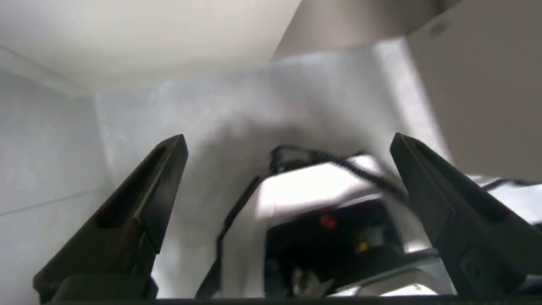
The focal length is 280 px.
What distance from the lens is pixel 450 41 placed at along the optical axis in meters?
0.62

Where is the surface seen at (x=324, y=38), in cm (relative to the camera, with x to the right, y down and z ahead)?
(13.1, -28.8, 68.3)

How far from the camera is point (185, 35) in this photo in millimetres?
394

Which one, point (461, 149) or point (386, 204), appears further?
point (461, 149)

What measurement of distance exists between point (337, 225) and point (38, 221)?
1.683 ft

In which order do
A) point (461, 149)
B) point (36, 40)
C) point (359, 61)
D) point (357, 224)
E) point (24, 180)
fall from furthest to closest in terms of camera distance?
point (359, 61) > point (461, 149) > point (357, 224) > point (24, 180) > point (36, 40)

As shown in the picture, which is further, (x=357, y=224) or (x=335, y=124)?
(x=335, y=124)

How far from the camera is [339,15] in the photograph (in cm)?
69.1

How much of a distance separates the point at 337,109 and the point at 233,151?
1.075 feet

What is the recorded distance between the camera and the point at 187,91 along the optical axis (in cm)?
73.0

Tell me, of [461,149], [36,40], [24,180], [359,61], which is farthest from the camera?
[359,61]

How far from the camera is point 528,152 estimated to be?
22.24 inches

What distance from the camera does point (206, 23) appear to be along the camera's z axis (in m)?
0.38

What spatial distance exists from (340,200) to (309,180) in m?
0.08

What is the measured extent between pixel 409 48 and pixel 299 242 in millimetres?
576

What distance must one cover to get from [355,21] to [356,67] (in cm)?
15.8

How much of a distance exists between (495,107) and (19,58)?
0.83m

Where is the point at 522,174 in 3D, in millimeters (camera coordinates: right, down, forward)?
(534, 39, 591)

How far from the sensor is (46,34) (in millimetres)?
311

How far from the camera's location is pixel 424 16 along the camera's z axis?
2.390 feet

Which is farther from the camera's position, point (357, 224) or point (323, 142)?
point (323, 142)

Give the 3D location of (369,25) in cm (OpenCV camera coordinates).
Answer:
(25.1, -33.1, 70.8)

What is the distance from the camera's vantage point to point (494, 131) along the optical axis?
2.000 ft
